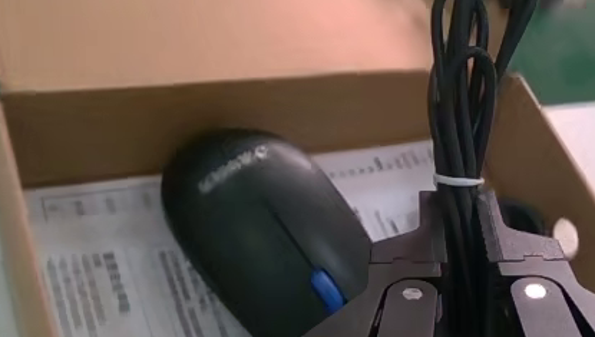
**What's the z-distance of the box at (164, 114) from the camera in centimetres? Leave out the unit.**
26.3

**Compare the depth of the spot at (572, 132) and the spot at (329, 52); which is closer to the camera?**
spot at (329, 52)

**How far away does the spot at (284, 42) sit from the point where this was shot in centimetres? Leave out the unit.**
28.2

